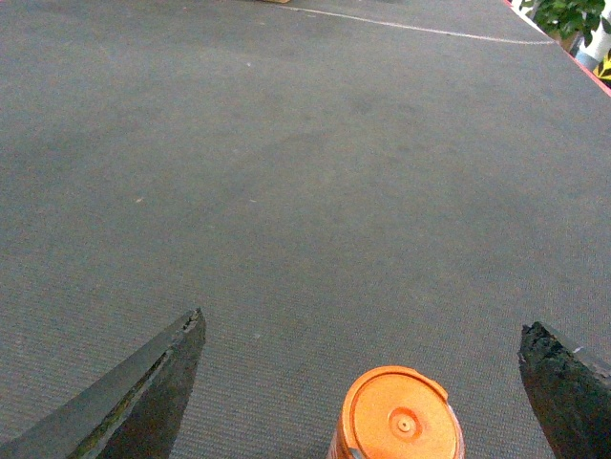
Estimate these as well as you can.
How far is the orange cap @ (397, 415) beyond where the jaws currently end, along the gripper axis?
0.9 cm.
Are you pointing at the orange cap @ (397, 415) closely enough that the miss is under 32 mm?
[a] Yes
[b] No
b
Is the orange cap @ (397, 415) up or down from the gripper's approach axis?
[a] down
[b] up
a
